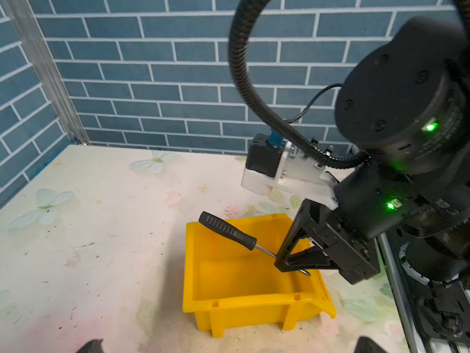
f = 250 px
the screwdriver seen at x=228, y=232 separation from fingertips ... 20.3 cm.
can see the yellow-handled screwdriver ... No.
